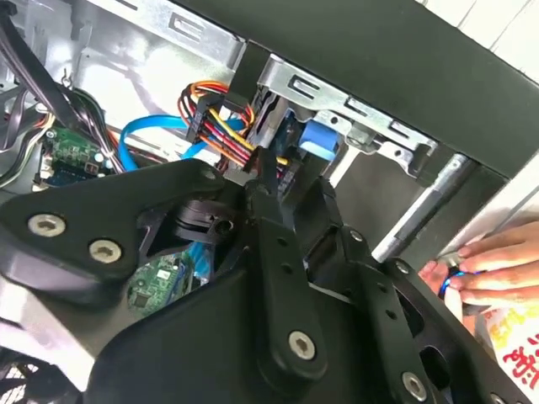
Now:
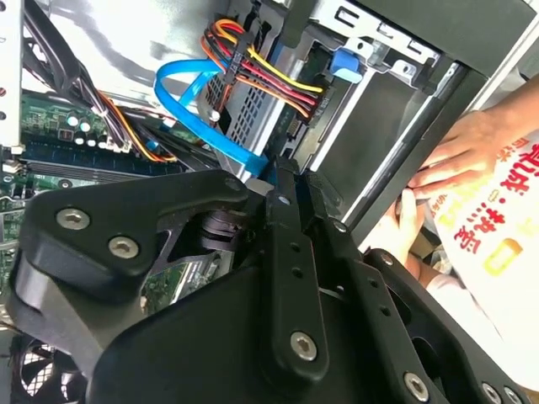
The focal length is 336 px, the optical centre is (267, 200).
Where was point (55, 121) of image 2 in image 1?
[86, 155]
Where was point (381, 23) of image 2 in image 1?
[350, 98]
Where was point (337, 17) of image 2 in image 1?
[291, 86]
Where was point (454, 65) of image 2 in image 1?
[458, 156]
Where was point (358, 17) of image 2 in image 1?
[318, 88]
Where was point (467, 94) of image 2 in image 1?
[480, 193]
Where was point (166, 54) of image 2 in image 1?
hidden
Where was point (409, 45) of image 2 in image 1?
[391, 126]
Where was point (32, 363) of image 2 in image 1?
[9, 378]
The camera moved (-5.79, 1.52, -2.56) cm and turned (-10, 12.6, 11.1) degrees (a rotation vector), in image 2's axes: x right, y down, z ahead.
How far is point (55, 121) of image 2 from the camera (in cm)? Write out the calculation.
Same point in image 1: (86, 155)
Lens distortion: small
Without the rotation = (86, 155) rotated by (10, -12.6, -11.1) degrees = (-46, 132)
Parallax in x = -46 − 55 = -101 px
Pixels from centre = -46 − 267 = -313 px
Depth = (focal length × move right − pixels from centre × move ahead) / parallax = (336 × (-5.79) − (-313) × (-2.56)) / (-101) = (-1945.44 − 801.28) / (-101) = -2746.72 / (-101) = 27.2 cm
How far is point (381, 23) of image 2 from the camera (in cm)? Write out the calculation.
Same point in image 1: (350, 98)
Lens distortion: small
Without the rotation = (350, 98) rotated by (10, -12.6, -11.1) degrees = (250, 25)
Parallax in x = 250 − 381 = -131 px
Pixels from centre = 250 − 267 = -17 px
Depth = (focal length × move right − pixels from centre × move ahead) / parallax = (336 × (-5.79) − (-17) × (-2.56)) / (-131) = (-1945.44 − 43.52) / (-131) = -1988.96 / (-131) = 15.2 cm
